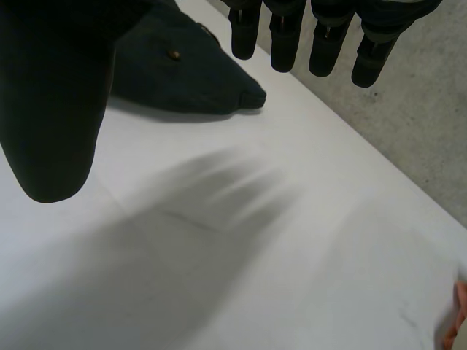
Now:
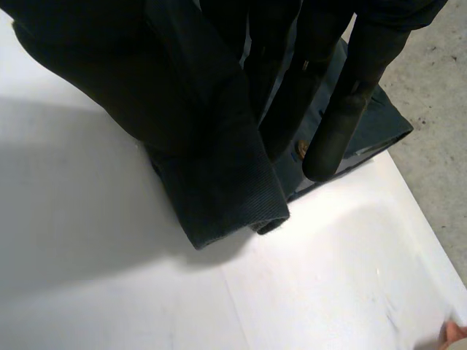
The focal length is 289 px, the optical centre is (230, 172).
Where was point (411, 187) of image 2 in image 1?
[386, 155]
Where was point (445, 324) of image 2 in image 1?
[455, 286]
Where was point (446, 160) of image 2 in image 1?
[407, 121]
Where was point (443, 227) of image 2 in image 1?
[427, 181]
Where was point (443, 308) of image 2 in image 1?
[450, 269]
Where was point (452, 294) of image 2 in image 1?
[455, 247]
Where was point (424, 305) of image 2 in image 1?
[432, 280]
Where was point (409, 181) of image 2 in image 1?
[383, 150]
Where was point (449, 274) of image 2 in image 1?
[447, 225]
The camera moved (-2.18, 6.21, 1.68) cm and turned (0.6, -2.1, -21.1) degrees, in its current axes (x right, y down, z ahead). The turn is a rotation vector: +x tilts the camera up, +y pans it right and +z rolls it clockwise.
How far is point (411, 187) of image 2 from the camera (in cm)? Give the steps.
Match in image 1: (386, 155)
Lens distortion: small
With the camera's turn undone = (386, 155) rotated by (-0.6, 2.1, 21.1) degrees = (395, 218)
Disparity in y = 218 - 187 = 31 px
Pixels from centre = 218 - 172 = 46 px
Depth = (focal length * move down - pixels from centre * move ahead) / disparity = (289 * 6.21 - 46 * 1.68) / 31 = (1794.69 - 77.28) / 31 = 1717.41 / 31 = 55.4 cm
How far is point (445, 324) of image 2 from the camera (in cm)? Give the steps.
Match in image 1: (455, 286)
Lens distortion: small
With the camera's turn undone = (455, 286) rotated by (-0.6, 2.1, 21.1) degrees = (414, 370)
Disparity in y = 370 - 324 = 46 px
Pixels from centre = 370 - 172 = 198 px
Depth = (focal length * move down - pixels from centre * move ahead) / disparity = (289 * 6.21 - 198 * 1.68) / 46 = (1794.69 - 332.64) / 46 = 1462.05 / 46 = 31.8 cm
